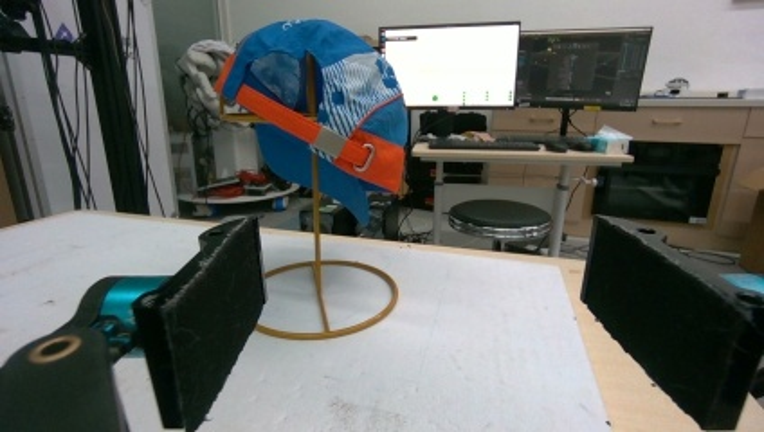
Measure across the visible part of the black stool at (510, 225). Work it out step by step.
True size ~ 30.4 cm
Edges: (448, 219), (551, 229)
Size in pixels = sqrt((551 - 448)**2 + (229 - 219)**2) = 103 px
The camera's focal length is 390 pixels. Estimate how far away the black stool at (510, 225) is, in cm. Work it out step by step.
Distance = focal length * true size / size in pixels = 390 * 30.4 / 103 = 115.1 cm
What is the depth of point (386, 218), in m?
1.920
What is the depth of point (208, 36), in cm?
339.2
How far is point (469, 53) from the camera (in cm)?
171.3
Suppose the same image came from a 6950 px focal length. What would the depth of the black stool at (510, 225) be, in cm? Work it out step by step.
Distance = focal length * true size / size in pixels = 6950 * 30.4 / 103 = 2051.3 cm
